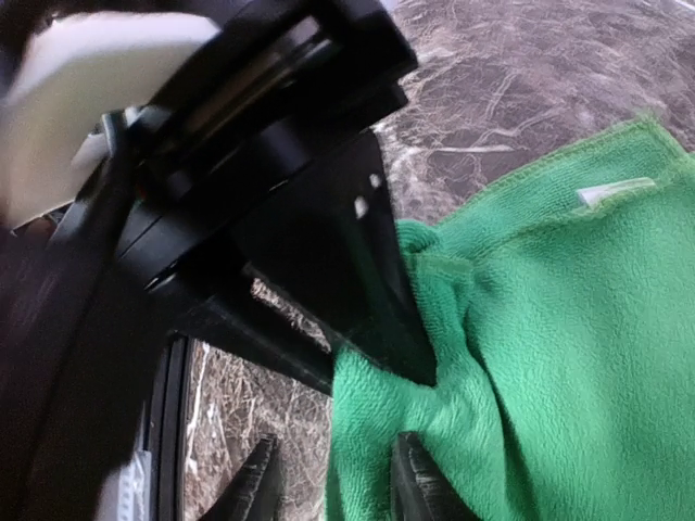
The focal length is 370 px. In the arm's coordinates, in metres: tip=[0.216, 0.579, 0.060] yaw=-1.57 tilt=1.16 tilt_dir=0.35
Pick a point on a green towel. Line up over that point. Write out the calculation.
Green towel: pixel (556, 301)
Where the gripper would land: (339, 450)
Error right in the picture ≈ 0.063 m
Error up in the picture ≈ 0.036 m
Picture right, in the arm's axes = (cos(yaw), sin(yaw)) = (cos(-1.57), sin(-1.57)) = (0.001, -1.000)
Picture up, in the arm's axes = (-sin(yaw), cos(yaw)) = (1.000, 0.001)
Move = error right · picture right + error up · picture up = 0.063 · (0.001, -1.000) + 0.036 · (1.000, 0.001) = (0.036, -0.063) m
Target = tip + move = (0.216, 0.579) + (0.036, -0.063) = (0.252, 0.516) m
Length of the move = √(0.036² + (-0.063)²) = 0.073 m
Lined up already (within 0.02 m)? 0.073 ≥ 0.02, so no
